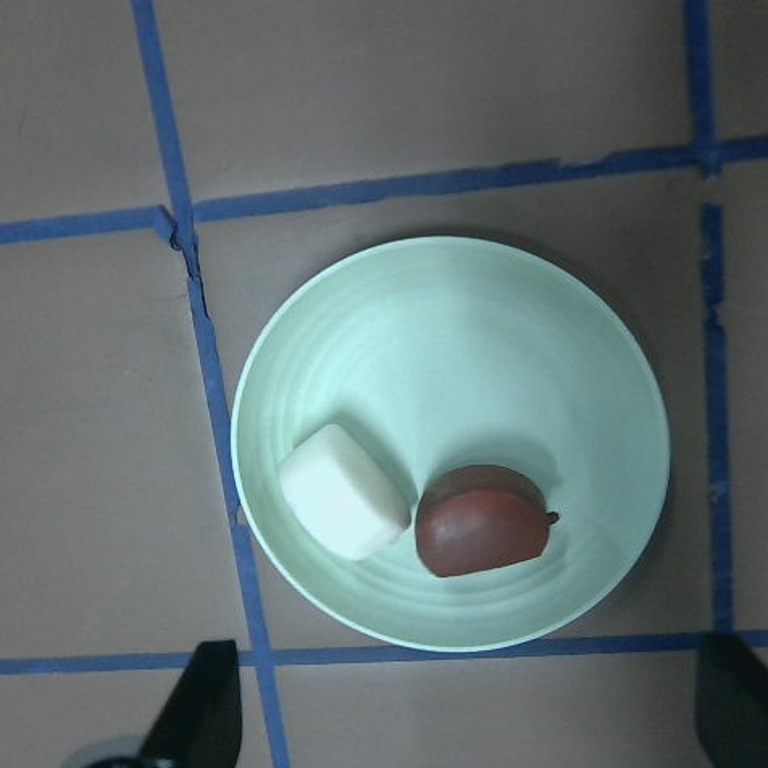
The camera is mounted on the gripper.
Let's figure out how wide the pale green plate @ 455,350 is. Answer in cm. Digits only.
19.9
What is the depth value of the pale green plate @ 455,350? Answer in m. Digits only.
0.353
